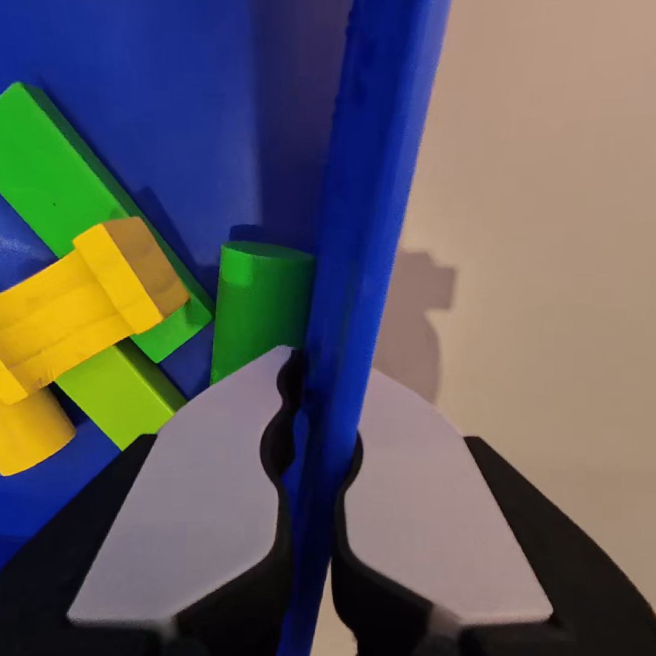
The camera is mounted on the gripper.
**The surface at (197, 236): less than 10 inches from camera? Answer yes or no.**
Yes.

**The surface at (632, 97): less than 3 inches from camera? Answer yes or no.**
No.

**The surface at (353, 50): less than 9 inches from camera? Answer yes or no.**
Yes.

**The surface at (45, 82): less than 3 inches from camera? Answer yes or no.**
No.

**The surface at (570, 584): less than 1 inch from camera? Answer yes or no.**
No.

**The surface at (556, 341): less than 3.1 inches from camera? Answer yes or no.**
No.

